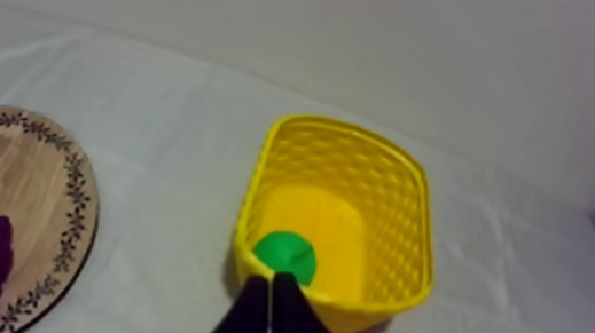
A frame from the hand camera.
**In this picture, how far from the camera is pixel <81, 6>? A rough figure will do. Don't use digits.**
Sixty centimetres.

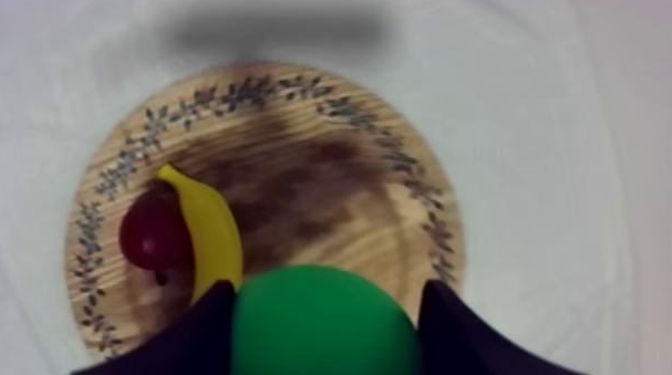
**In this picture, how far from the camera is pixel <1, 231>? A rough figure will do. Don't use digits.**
Twenty-five centimetres.

